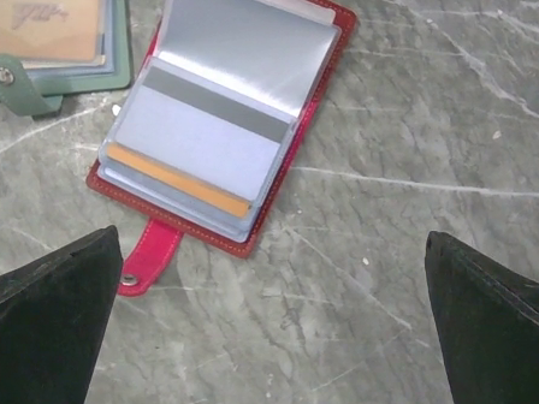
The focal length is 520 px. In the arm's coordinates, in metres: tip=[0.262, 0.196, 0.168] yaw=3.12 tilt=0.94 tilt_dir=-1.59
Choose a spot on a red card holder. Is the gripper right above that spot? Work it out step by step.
Red card holder: at (169, 227)
Going straight down, the gripper lands at: (283, 228)
Gap right in the picture ≈ -0.067 m
Gap up in the picture ≈ 0.001 m
Picture right, in the arm's axes = (cos(yaw), sin(yaw)) = (cos(3.12), sin(3.12)) = (-1.000, 0.022)
Picture up, in the arm's axes = (-sin(yaw), cos(yaw)) = (-0.022, -1.000)
Move = gap right × picture right + gap up × picture up = -0.067 × (-1.000, 0.022) + 0.001 × (-0.022, -1.000) = (0.067, -0.002) m
Target = tip + move = (0.262, 0.196) + (0.067, -0.002) = (0.329, 0.194) m
Length of the move = √(0.067² + (-0.002)²) = 0.067 m
Lined up (within 0.02 m)? 0.067 ≥ 0.02, so no
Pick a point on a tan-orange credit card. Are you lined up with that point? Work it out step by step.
Tan-orange credit card: at (27, 11)
Going straight down, the gripper lands at: (283, 228)
Gap right in the picture ≈ -0.150 m
Gap up in the picture ≈ 0.128 m
Picture right, in the arm's axes = (cos(yaw), sin(yaw)) = (cos(3.12), sin(3.12)) = (-1.000, 0.022)
Picture up, in the arm's axes = (-sin(yaw), cos(yaw)) = (-0.022, -1.000)
Move = gap right × picture right + gap up × picture up = -0.150 × (-1.000, 0.022) + 0.128 × (-0.022, -1.000) = (0.147, -0.131) m
Target = tip + move = (0.262, 0.196) + (0.147, -0.131) = (0.409, 0.065) m
Length of the move = √(0.147² + (-0.131)²) = 0.197 m
Lined up (within 0.02 m)? 0.197 ≥ 0.02, so no
